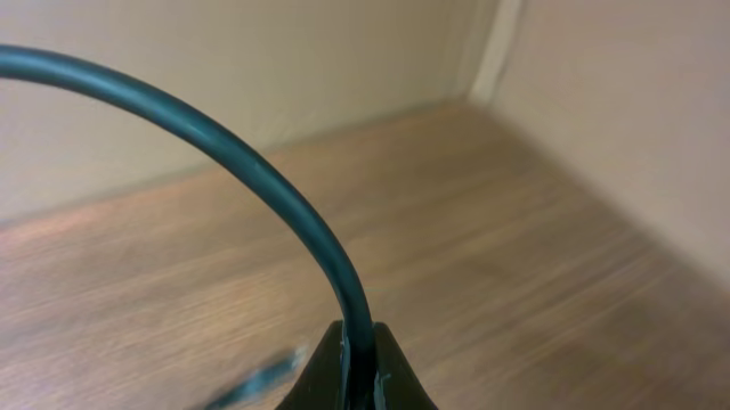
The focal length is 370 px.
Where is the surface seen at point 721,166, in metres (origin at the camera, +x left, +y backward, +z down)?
(-0.267, -0.272, -0.028)

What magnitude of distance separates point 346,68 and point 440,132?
12.5 centimetres

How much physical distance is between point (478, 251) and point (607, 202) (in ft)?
0.498

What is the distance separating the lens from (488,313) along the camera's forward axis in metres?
0.267

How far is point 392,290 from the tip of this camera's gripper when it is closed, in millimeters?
186

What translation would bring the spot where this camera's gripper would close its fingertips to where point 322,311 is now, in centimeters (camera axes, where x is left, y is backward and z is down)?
(2.8, -16.9, 4.2)

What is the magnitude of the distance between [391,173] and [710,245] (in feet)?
0.885

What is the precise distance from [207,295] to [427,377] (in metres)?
0.163

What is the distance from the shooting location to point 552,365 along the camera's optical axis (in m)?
0.244

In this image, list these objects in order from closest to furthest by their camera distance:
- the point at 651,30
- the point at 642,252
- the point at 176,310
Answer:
the point at 176,310 < the point at 651,30 < the point at 642,252

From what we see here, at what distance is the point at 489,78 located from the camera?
43.6 cm

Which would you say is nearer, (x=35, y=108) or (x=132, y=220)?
(x=35, y=108)

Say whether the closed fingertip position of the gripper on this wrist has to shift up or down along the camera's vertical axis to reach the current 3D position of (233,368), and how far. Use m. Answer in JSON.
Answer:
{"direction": "down", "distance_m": 0.070}

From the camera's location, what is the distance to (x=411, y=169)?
0.371m

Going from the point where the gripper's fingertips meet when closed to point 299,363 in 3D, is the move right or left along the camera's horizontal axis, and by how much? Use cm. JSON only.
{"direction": "left", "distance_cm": 4.0}

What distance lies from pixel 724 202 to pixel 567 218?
106mm

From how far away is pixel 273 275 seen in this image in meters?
0.281

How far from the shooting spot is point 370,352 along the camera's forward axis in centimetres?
7.9

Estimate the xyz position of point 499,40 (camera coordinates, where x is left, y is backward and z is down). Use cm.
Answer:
(-15.2, -40.8, -18.1)

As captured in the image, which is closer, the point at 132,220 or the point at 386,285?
the point at 386,285

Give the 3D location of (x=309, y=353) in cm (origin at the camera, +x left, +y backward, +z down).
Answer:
(3.4, -24.2, 9.9)

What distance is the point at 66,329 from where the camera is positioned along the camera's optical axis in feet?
0.803

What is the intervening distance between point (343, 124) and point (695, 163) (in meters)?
0.315

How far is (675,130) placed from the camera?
29.0 cm

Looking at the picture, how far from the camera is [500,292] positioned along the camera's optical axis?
280 mm

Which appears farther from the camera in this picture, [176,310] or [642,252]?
[642,252]

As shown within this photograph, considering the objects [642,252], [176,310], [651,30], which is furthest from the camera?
[642,252]
